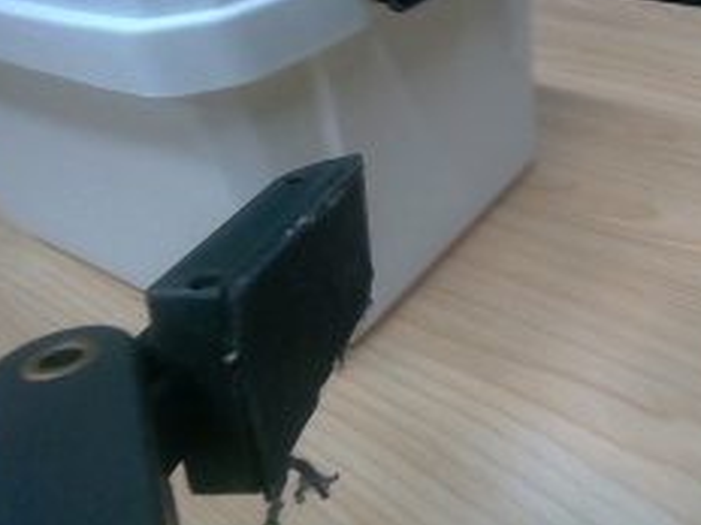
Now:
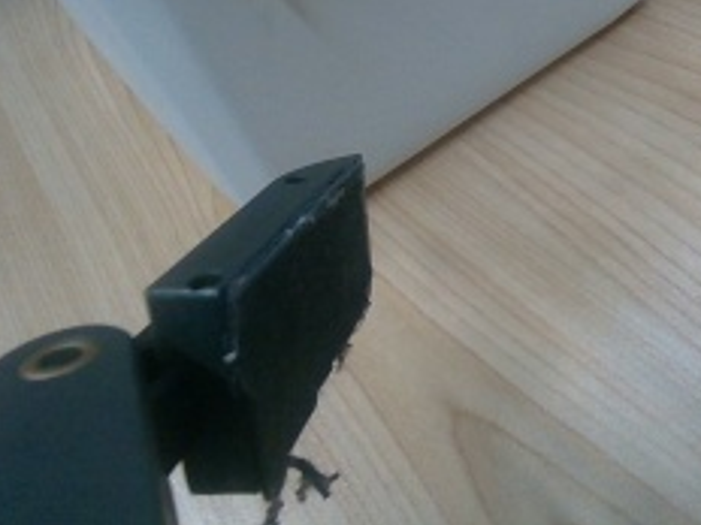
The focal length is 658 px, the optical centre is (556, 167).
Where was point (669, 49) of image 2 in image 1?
[497, 337]
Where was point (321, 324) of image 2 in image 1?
on the gripper
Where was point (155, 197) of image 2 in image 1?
out of view
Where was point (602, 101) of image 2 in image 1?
[439, 406]
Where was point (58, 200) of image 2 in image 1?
out of view
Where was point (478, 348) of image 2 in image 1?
out of view
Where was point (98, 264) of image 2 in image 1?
out of view
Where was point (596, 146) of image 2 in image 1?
[437, 464]
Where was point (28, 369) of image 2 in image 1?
on the gripper
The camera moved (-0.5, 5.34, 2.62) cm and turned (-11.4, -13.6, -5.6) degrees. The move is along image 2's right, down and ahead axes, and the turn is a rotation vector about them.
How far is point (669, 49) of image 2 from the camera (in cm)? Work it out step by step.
Same point in image 1: (497, 337)
Lens distortion: small
Corrected for the turn = (497, 337) rotated by (11.4, 13.6, 5.6) degrees = (644, 204)
Shift in y = 204 - 49 = 155 px
Pixels from centre = 204 - 167 = 37 px
Depth = (focal length * move down - pixels from centre * move ahead) / shift = (658 * 5.34 - 37 * 2.62) / 155 = (3513.72 - 96.94) / 155 = 3416.78 / 155 = 22.0 cm
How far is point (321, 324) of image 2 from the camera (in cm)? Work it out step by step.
Same point in image 1: it moves with the camera, so can't triangulate
Depth by eye: about 8.3 cm
